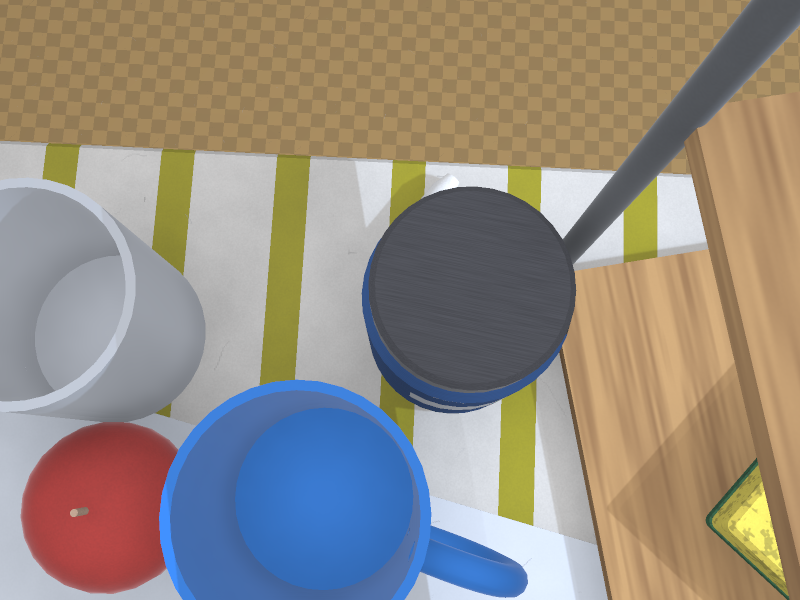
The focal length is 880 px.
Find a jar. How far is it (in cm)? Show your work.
Pixel: (467, 299)
Opposite edges: (442, 190), (495, 401)
Size in the image = √((495 − 442)² + (401 − 190)²) = 218 px
True size ≈ 6.7 cm
Depth = focal length × true size / size in the image = 880 × 6.7 / 218 = 27.0 cm
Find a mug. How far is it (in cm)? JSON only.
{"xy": [310, 505], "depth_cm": 34.1}
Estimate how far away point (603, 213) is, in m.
0.248
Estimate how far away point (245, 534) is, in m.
0.339
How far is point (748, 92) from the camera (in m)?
1.370
